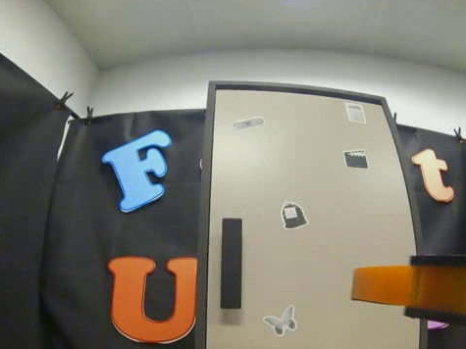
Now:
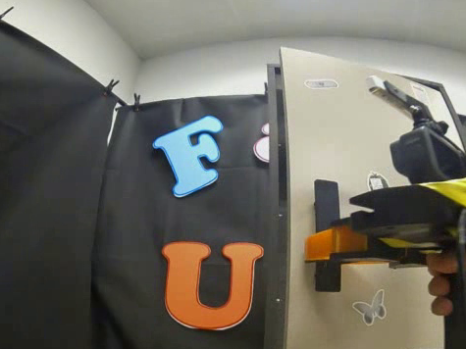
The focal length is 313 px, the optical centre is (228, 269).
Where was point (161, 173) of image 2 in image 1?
[109, 187]
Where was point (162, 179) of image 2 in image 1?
[110, 194]
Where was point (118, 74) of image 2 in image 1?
[74, 86]
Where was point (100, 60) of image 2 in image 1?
[58, 71]
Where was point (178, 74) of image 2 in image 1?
[133, 87]
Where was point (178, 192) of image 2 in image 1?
[124, 207]
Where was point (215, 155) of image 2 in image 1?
[162, 170]
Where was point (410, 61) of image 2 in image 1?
[363, 73]
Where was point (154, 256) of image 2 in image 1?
[101, 270]
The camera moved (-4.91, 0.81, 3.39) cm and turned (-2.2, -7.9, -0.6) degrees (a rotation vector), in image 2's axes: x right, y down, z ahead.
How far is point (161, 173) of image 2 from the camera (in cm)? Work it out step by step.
In image 1: (109, 187)
Lens distortion: too large to triangulate
Depth by eye ~ 106.7 cm
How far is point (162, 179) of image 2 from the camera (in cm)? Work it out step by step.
In image 1: (110, 194)
Lens distortion: too large to triangulate
Depth by eye ~ 106.1 cm
